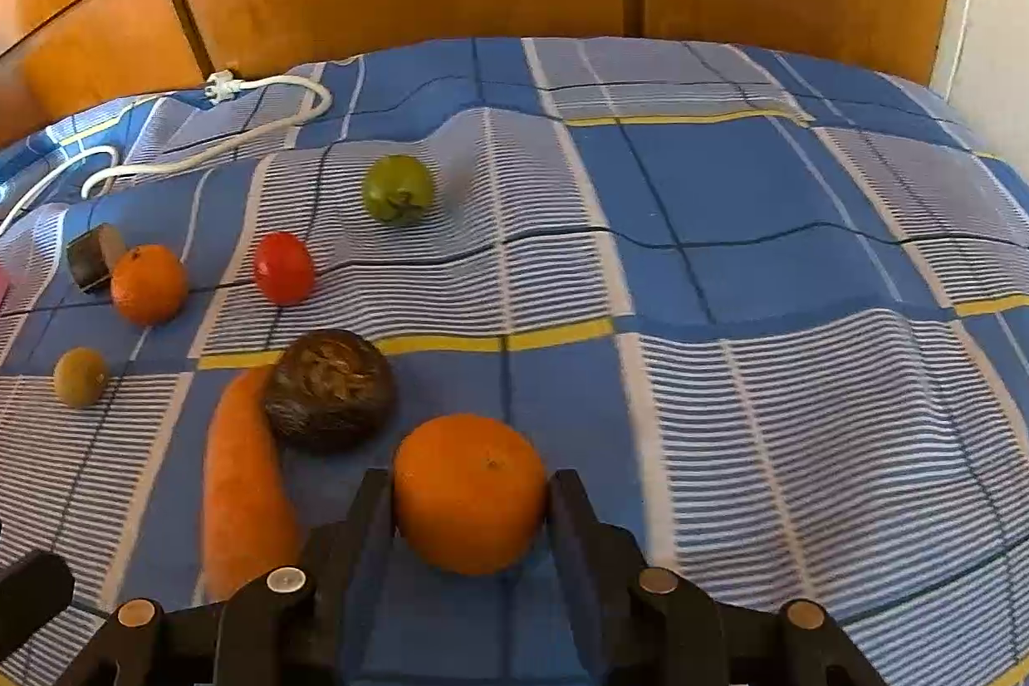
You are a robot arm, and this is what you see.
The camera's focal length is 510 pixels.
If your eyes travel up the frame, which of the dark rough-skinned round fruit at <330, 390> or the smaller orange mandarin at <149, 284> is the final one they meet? the smaller orange mandarin
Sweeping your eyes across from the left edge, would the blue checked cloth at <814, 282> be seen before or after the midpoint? after
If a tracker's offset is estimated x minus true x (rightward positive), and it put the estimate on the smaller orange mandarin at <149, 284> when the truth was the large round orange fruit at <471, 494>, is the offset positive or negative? negative
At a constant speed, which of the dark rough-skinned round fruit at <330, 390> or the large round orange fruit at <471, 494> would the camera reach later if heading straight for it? the dark rough-skinned round fruit
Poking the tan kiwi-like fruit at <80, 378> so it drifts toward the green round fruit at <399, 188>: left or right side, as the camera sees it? left
